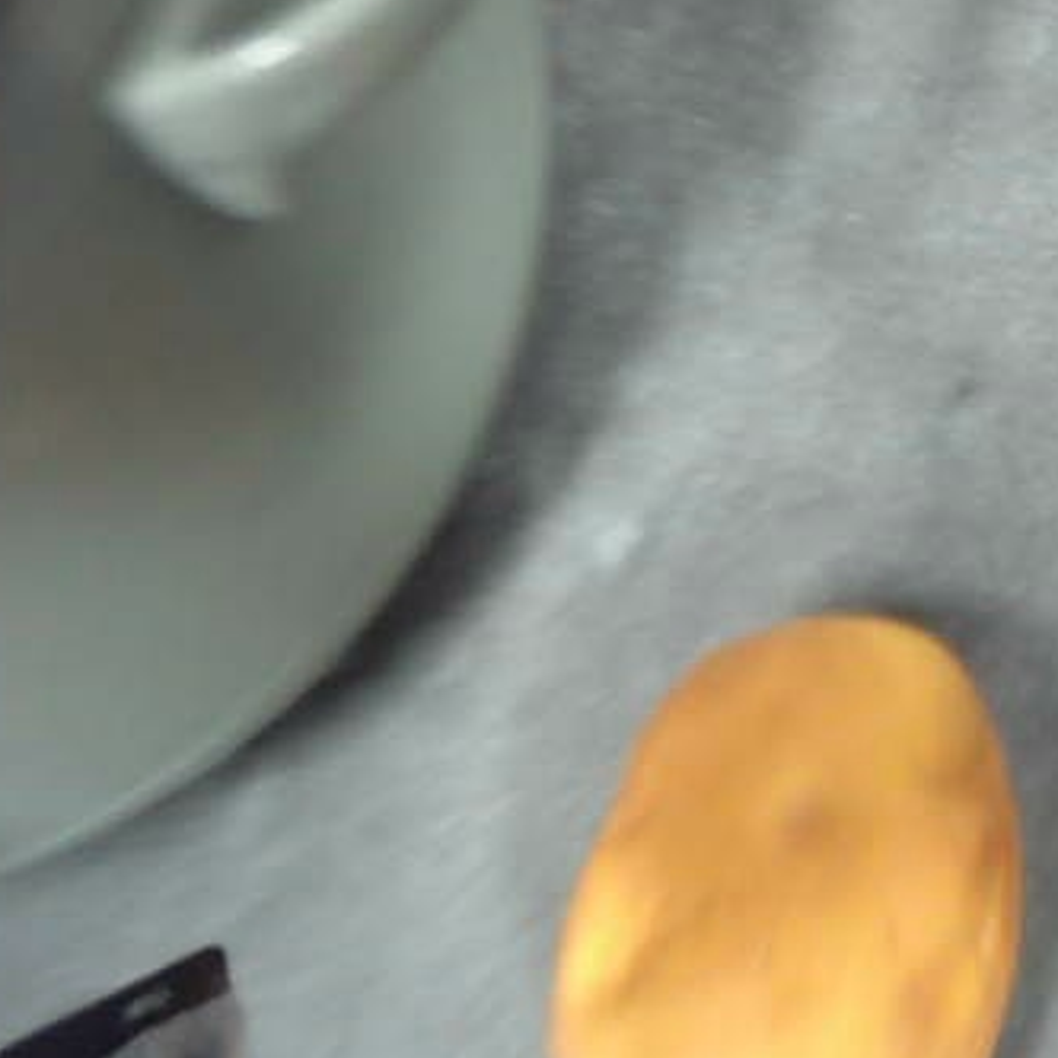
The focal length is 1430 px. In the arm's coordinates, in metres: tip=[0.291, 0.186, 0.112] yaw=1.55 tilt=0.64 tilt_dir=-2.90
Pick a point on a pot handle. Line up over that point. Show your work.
Pot handle: at (221, 116)
Spot straight below the gripper: (810, 1005)
Offset right in the image: about -0.053 m
Offset up in the image: about 0.089 m
Image right, in the arm's axes = (cos(yaw), sin(yaw)) = (cos(1.55), sin(1.55)) = (0.021, 1.000)
Image up, in the arm's axes = (-sin(yaw), cos(yaw)) = (-1.000, 0.021)
Move = offset right * image right + offset up * image up = -0.053 * (0.021, 1.000) + 0.089 * (-1.000, 0.021) = (-0.090, -0.051) m
Target = tip + move = (0.291, 0.186) + (-0.090, -0.051) = (0.201, 0.135) m
Length of the move = sqrt((-0.090)^2 + (-0.051)^2) = 0.103 m
Lined up before the move (within 0.02 m)? 0.103 >= 0.02, so no
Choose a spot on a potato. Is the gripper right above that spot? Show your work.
Potato: at (788, 960)
Spot straight below the gripper: (810, 1005)
Offset right in the image: about -0.002 m
Offset up in the image: about 0.006 m
Image right, in the arm's axes = (cos(yaw), sin(yaw)) = (cos(1.55), sin(1.55)) = (0.021, 1.000)
Image up, in the arm's axes = (-sin(yaw), cos(yaw)) = (-1.000, 0.021)
Move = offset right * image right + offset up * image up = -0.002 * (0.021, 1.000) + 0.006 * (-1.000, 0.021) = (-0.006, -0.002) m
Target = tip + move = (0.291, 0.186) + (-0.006, -0.002) = (0.285, 0.184) m
Length of the move = sqrt((-0.006)^2 + (-0.002)^2) = 0.006 m
Lined up (within 0.02 m)? 0.006 < 0.02, so yes
